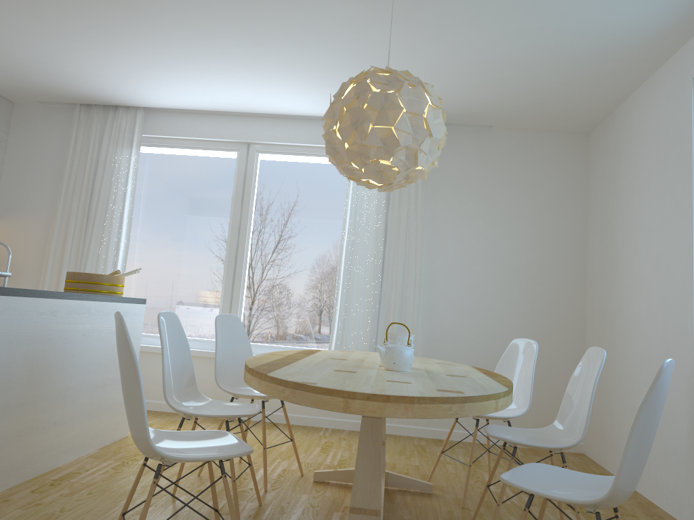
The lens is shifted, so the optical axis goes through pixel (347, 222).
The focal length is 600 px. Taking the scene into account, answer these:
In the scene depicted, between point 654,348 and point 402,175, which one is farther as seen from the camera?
point 654,348

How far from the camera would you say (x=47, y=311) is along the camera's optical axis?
3.09 m

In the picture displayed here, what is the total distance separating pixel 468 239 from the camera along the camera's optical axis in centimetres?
524

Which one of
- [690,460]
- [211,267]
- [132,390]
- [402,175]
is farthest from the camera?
[211,267]

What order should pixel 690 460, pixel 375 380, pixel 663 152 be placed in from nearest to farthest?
pixel 375 380
pixel 690 460
pixel 663 152

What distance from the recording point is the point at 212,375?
5218 millimetres

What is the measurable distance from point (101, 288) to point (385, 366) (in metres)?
2.24

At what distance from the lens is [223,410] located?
289 cm

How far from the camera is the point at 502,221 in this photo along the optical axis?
5237mm

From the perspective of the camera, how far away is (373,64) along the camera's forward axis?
4.21 m

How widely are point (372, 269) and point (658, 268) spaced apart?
223 cm

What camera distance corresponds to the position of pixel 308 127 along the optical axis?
5.51m

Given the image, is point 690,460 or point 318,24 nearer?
point 690,460

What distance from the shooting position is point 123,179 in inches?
217

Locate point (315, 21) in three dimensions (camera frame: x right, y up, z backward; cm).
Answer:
(-19, 123, -366)

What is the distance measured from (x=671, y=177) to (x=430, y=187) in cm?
211

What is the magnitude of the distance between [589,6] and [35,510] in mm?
3660

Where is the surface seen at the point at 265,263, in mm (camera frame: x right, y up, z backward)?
(-740, -370, -5433)

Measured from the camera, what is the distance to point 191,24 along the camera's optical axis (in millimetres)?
3836

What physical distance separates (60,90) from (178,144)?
3.59 ft

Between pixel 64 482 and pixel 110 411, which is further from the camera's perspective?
pixel 110 411

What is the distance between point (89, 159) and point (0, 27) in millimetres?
1625

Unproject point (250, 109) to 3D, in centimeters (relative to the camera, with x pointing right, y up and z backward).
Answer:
(-87, 101, -538)
